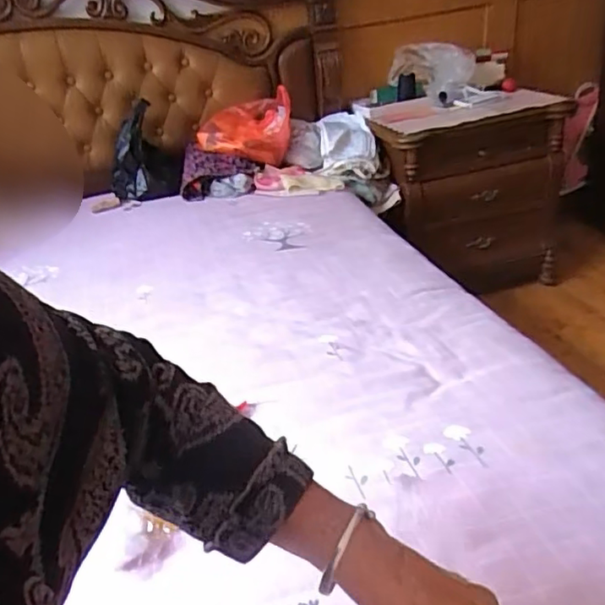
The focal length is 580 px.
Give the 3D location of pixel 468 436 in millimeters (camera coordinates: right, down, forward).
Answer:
(199, 161, 722)

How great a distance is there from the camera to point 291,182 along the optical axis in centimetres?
147.4

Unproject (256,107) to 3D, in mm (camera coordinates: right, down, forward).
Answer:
(-126, -528, 1564)

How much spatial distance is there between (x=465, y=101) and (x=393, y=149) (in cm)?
22.7

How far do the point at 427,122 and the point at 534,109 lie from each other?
258 millimetres

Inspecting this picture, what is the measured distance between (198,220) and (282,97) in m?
0.421

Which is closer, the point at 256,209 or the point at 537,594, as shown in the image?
the point at 537,594

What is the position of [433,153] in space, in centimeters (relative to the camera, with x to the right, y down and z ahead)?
(33.3, -38.2, 151.4)

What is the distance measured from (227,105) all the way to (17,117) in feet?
1.851

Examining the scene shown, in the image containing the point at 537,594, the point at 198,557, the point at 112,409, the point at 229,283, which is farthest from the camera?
the point at 229,283

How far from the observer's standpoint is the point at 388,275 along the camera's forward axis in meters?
1.078

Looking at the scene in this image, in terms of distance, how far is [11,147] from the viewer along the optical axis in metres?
1.536

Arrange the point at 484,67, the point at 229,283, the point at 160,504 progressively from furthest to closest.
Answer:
the point at 484,67
the point at 229,283
the point at 160,504

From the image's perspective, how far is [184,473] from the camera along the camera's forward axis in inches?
14.78

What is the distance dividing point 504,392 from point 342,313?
0.289 meters

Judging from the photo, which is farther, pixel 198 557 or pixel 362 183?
pixel 362 183

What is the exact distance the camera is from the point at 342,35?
157.5 cm

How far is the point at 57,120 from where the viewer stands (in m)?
1.514

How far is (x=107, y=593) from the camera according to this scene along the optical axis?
1.882 ft

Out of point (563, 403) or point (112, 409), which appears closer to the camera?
point (112, 409)

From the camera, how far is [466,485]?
658mm

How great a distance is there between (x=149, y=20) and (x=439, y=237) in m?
0.964

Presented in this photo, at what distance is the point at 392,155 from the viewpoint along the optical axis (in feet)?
5.052
